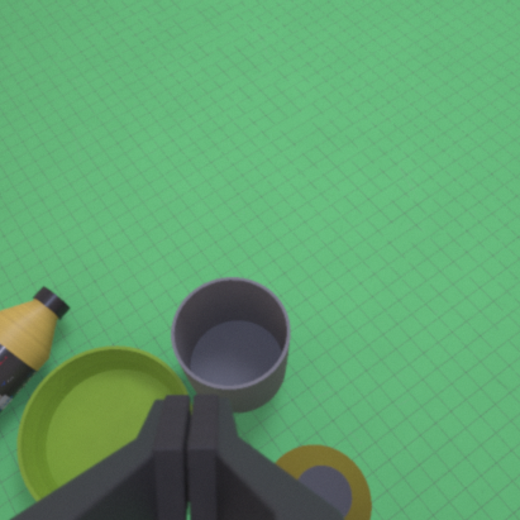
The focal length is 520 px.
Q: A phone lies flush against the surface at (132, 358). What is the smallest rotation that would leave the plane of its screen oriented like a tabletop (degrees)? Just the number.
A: 71
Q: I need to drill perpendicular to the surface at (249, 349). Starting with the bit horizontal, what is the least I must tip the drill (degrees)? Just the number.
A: 90
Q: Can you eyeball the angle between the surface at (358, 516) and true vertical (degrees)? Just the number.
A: 35
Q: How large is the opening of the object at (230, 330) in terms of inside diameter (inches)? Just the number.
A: 3.2
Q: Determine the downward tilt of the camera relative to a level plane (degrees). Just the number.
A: 61
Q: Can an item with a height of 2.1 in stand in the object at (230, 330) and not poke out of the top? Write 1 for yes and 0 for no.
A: 1
